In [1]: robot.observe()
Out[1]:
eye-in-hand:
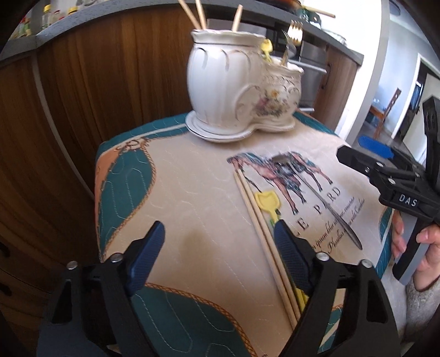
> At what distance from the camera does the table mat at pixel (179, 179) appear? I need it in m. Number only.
0.186
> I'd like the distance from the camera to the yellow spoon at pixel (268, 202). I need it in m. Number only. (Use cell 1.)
0.172
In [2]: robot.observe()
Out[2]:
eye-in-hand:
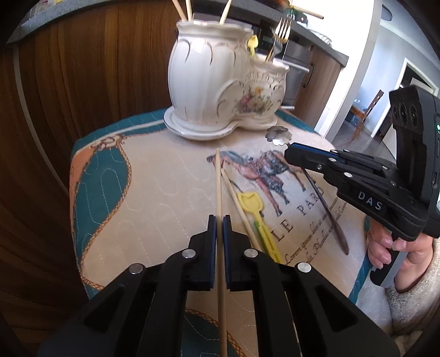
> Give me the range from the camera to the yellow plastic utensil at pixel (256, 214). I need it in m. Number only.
0.159
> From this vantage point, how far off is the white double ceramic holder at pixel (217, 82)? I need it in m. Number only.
0.147
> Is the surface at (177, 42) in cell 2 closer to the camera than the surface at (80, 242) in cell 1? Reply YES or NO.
YES
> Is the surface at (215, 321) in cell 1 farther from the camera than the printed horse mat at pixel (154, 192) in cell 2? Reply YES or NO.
NO
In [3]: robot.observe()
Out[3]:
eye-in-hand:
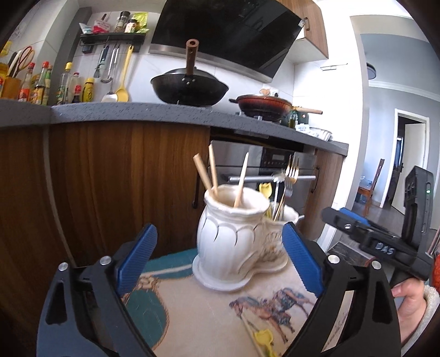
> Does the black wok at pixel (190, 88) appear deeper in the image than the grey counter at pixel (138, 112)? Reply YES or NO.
YES
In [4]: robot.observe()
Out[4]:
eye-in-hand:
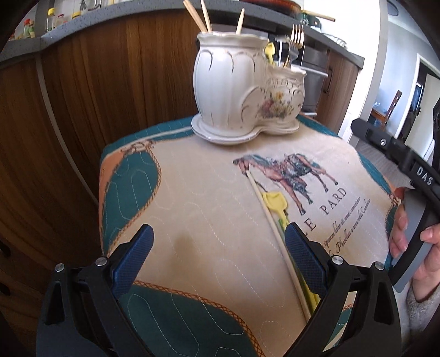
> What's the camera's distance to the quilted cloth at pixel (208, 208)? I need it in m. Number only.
0.161
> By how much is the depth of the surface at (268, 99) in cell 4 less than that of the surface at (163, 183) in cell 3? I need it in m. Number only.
0.254
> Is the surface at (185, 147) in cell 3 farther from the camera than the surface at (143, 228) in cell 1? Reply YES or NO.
YES
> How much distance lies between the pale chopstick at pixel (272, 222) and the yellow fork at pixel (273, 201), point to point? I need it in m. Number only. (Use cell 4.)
0.026
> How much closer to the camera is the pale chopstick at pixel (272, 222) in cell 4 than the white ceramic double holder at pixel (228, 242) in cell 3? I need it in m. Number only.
0.036
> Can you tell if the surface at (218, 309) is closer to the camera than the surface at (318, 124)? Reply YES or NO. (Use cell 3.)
YES
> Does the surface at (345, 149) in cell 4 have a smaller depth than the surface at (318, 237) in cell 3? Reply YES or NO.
YES
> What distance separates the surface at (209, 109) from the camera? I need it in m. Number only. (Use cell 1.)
0.186
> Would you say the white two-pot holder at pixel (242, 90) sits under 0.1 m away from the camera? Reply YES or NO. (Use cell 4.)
NO
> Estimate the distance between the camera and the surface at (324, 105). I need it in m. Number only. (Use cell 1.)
0.752
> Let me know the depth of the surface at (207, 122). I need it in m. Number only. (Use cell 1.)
0.207
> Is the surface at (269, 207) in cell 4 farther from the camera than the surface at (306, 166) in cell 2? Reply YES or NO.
YES
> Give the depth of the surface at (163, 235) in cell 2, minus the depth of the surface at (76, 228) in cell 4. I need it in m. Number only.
-0.191
